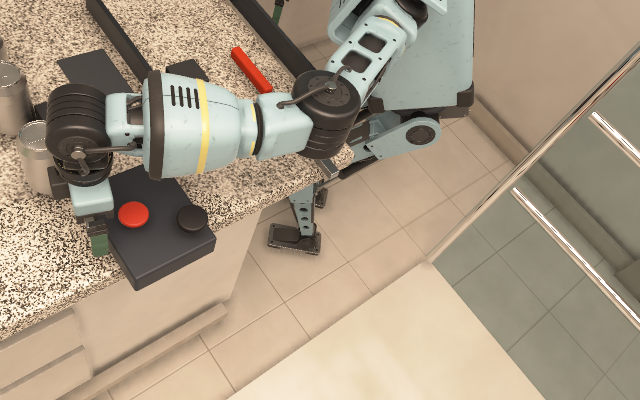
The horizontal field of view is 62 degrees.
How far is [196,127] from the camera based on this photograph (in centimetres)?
60.5

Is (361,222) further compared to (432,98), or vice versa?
(361,222)

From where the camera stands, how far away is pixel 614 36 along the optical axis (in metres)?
1.98

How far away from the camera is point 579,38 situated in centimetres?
208.0

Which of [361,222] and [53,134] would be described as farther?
[361,222]

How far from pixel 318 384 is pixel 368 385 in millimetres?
167

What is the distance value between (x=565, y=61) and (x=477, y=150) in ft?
1.76

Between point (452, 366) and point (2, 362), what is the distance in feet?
4.46

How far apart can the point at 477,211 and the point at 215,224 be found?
41.46 inches

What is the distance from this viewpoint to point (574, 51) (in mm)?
2116

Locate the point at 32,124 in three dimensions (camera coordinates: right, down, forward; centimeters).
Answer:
(-41.9, -11.0, 77.0)

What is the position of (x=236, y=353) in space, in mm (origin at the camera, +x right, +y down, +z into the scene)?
(-265, 488, 1676)

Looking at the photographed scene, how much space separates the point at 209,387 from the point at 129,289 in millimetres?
571

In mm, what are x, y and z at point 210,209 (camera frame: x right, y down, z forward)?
(-189, 16, 911)

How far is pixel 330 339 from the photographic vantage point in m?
1.75

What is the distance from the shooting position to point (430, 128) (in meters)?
1.34

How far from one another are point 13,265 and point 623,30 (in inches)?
82.24

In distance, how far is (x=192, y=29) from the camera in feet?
3.71

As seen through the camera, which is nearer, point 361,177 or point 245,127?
point 245,127

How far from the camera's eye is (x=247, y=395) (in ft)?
5.18

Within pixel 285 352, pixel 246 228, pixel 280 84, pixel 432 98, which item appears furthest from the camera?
pixel 285 352

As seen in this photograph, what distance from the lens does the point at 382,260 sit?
2015 mm

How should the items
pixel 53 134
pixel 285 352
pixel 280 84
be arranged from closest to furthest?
pixel 53 134 → pixel 280 84 → pixel 285 352
